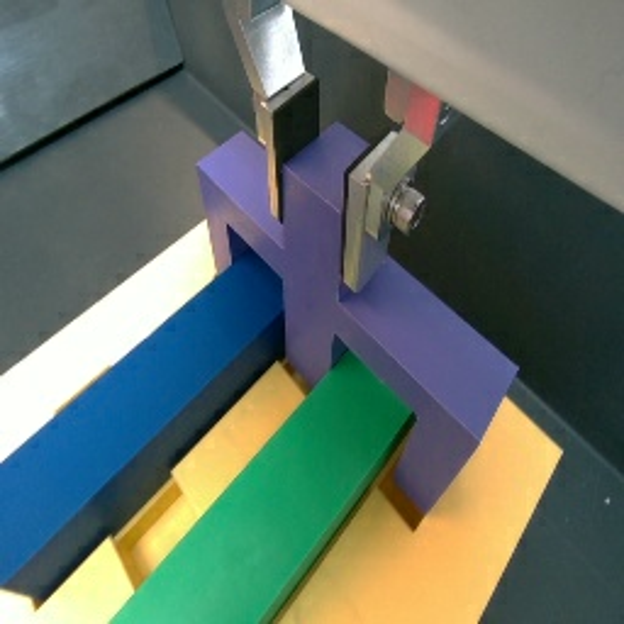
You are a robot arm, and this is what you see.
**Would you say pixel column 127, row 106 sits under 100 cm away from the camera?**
Yes

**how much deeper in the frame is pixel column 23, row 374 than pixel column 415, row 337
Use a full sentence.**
From the viewpoint, pixel column 23, row 374 is farther than pixel column 415, row 337 by approximately 6.3 cm.

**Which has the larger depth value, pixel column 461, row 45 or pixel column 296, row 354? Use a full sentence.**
Between pixel column 461, row 45 and pixel column 296, row 354, the more distant from the lens is pixel column 296, row 354.

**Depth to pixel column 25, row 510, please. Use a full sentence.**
Relative to the camera, pixel column 25, row 510 sits at a depth of 15.1 cm.

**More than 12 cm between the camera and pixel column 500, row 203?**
Yes

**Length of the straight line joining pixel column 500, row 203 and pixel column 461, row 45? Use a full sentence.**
Taking depth into account, pixel column 500, row 203 and pixel column 461, row 45 are 20.9 cm apart.

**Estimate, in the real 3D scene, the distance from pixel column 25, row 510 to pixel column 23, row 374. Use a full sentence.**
Between pixel column 25, row 510 and pixel column 23, row 374, the distance is 7.9 cm.

